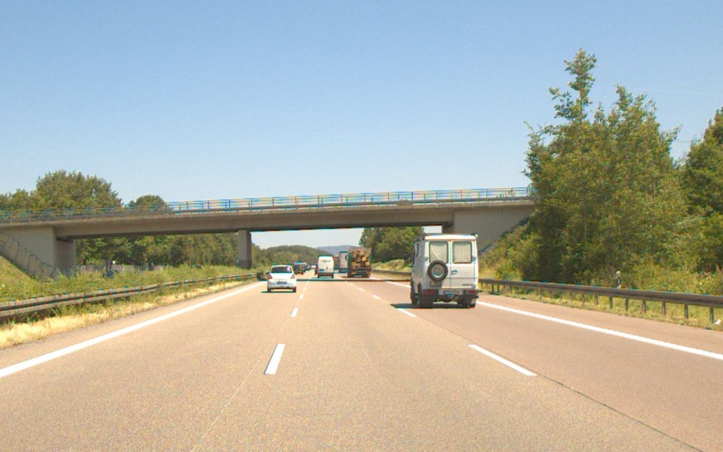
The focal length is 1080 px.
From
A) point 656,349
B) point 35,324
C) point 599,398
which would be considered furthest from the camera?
point 35,324

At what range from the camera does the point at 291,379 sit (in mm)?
14578

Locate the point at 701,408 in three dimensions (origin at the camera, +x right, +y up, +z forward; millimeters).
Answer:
(3657, -1873, 11669)

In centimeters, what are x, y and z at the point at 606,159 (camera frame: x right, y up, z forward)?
(1236, 321, 5504)

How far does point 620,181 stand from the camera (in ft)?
180

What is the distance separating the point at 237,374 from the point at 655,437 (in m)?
6.98

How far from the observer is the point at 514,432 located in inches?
392

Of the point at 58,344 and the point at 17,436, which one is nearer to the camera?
the point at 17,436

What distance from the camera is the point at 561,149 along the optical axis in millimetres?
57628

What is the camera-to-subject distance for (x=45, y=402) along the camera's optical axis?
12.1 meters

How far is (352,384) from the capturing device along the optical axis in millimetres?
14035

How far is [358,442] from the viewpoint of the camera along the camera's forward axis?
30.4ft

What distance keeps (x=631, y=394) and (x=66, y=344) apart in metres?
12.3

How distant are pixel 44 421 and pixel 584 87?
51.0 meters

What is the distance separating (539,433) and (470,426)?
0.65 meters

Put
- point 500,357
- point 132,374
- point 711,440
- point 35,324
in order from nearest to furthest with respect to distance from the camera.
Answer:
point 711,440
point 132,374
point 500,357
point 35,324

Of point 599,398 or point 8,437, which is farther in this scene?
point 599,398

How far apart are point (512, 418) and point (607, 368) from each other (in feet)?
19.1

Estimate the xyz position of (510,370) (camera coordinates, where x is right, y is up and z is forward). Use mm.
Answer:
(2197, -2029, 15958)

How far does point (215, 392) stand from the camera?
13.0 metres

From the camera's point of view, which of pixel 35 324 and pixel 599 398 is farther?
pixel 35 324

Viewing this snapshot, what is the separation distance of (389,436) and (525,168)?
5479 centimetres

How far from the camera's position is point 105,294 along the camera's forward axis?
3612 centimetres
